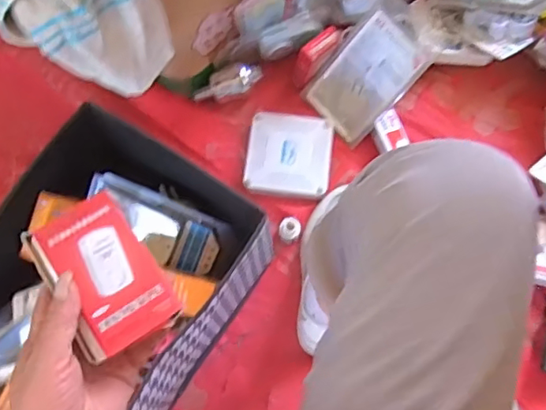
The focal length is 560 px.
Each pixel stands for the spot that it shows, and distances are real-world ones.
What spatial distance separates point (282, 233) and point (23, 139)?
1.556ft

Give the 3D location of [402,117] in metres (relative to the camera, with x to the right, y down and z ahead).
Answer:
(0.204, -0.138, 0.889)

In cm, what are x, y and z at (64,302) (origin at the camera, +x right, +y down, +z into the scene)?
(-13.4, 6.3, 36.1)

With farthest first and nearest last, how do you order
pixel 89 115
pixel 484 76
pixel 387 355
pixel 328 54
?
pixel 484 76
pixel 328 54
pixel 89 115
pixel 387 355

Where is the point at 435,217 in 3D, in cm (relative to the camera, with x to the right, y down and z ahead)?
(10.2, 0.8, 35.3)

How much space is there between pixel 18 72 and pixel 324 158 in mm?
555

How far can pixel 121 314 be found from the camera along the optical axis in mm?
375

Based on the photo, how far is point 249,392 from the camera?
751mm

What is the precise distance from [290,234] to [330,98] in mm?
237

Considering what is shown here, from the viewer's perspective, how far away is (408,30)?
0.818 metres

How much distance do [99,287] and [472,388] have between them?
24.5 centimetres

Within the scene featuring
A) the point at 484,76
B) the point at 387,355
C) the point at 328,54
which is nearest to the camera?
the point at 387,355

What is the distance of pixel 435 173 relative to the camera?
1.193ft

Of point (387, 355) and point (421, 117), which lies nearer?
point (387, 355)

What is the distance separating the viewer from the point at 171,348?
2.042 ft

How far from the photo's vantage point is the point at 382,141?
860 millimetres

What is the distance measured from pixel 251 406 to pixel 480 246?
0.488 m

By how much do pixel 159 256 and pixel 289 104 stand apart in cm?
33.4

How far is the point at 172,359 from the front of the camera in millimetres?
632

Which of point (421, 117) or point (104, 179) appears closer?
point (104, 179)

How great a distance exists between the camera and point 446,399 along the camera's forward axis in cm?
32.5

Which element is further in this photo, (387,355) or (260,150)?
(260,150)

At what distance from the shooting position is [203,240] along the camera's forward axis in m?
0.759
